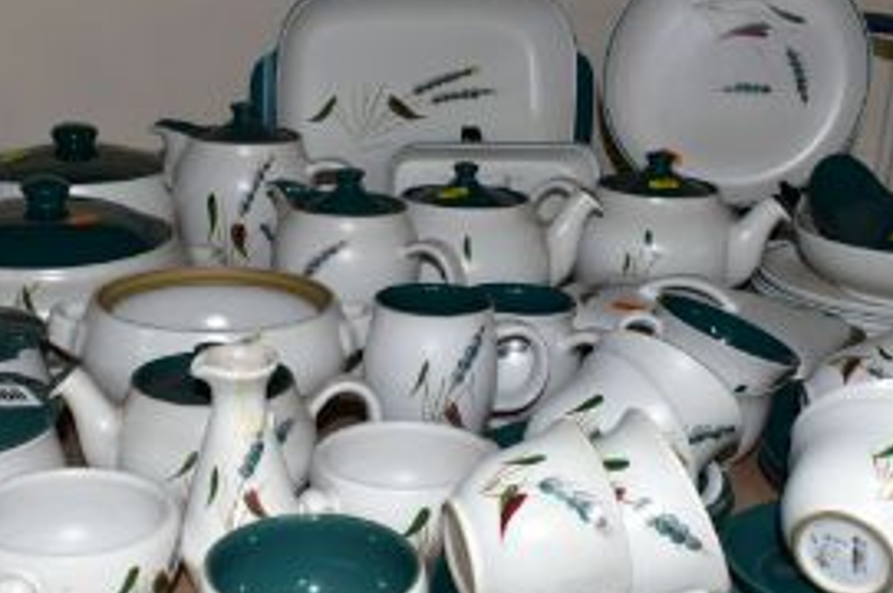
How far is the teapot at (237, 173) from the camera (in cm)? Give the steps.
Opposite edges: (164, 162), (344, 163)
True span ≈ 15.7 cm
Span in the image = √((344 - 164)² + (163 - 162)²) = 180 px
Focal length ≈ 1190 px
Depth = focal length · true span / span in the image = 1190 · 15.7 / 180 = 103.8 cm
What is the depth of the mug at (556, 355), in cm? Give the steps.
Opposite edges: (524, 283), (524, 418)
True span ≈ 9.9 cm
Span in the image = 418 - 283 = 135 px
Depth = focal length · true span / span in the image = 1190 · 9.9 / 135 = 87.3 cm
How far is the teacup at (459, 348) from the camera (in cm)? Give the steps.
Opposite edges: (362, 360), (548, 360)
True span ≈ 12.6 cm
Span in the image = 548 - 362 = 186 px
Depth = focal length · true span / span in the image = 1190 · 12.6 / 186 = 80.6 cm
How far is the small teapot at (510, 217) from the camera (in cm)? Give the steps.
Opposite edges: (401, 196), (584, 229)
True span ≈ 15.2 cm
Span in the image = √((584 - 401)² + (229 - 196)²) = 186 px
Depth = focal length · true span / span in the image = 1190 · 15.2 / 186 = 97.2 cm
